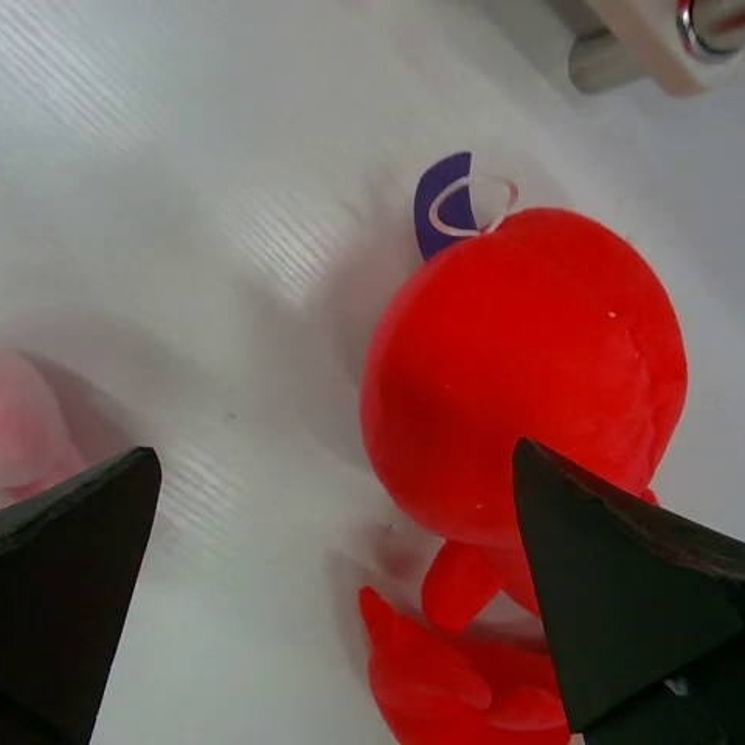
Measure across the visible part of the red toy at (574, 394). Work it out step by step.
Physical span ≈ 10.4 cm
Edges: (371, 463), (684, 358)
Apparent span = √((684 - 371)² + (463 - 358)²) = 330 px
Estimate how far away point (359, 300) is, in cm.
25.4
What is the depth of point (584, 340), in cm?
17.4
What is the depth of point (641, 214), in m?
0.280
